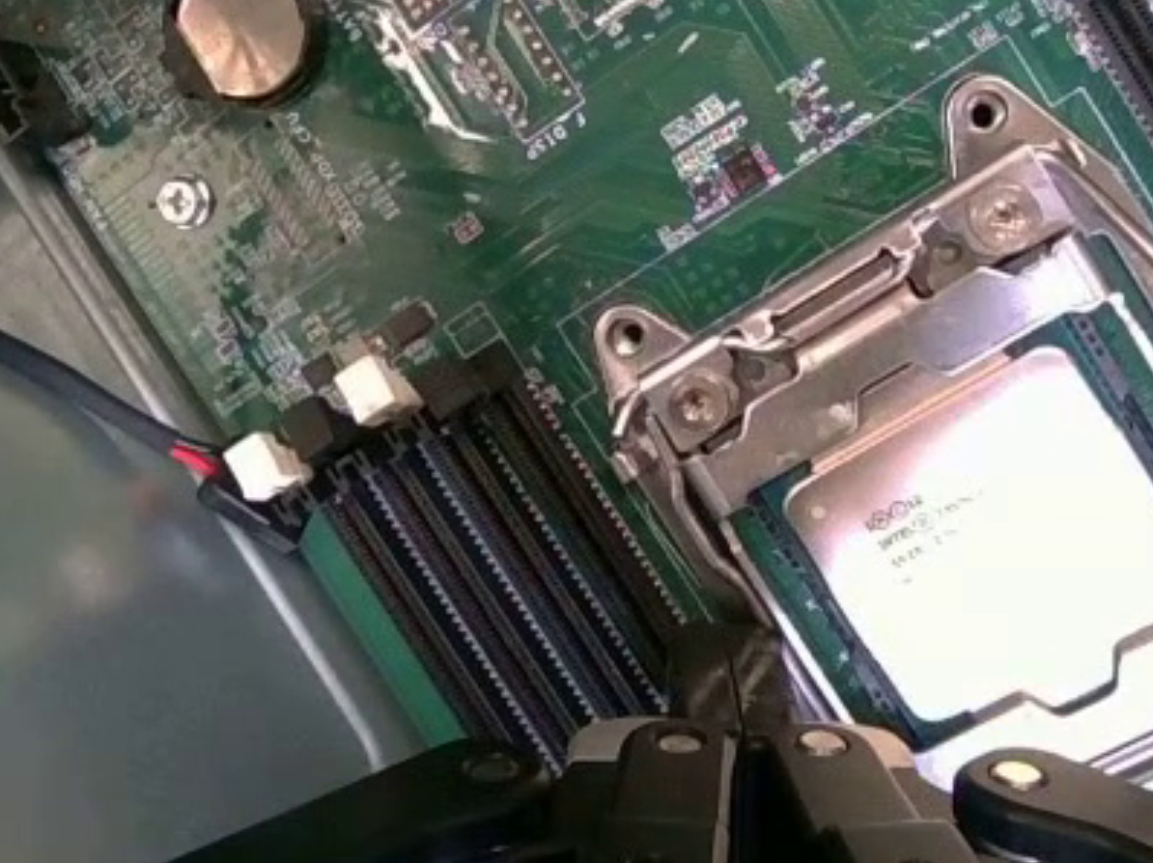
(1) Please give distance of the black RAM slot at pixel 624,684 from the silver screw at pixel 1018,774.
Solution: 7.4cm
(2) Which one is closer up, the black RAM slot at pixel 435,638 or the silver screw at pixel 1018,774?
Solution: the silver screw
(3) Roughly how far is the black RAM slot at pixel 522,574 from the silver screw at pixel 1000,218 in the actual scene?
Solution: 8.3cm
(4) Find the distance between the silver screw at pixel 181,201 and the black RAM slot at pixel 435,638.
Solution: 7.6cm
